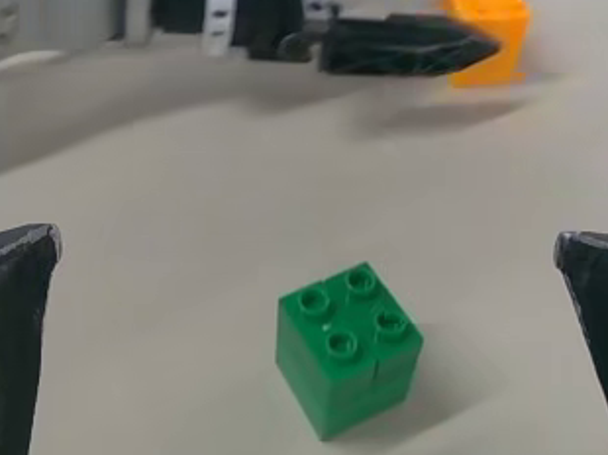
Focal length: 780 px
Give me the depth of the surface at <363, 355>. 220 mm
What distance is the surface at <163, 348> from the camera at? 255 mm
Need depth of the green cube from the camera. 221 mm
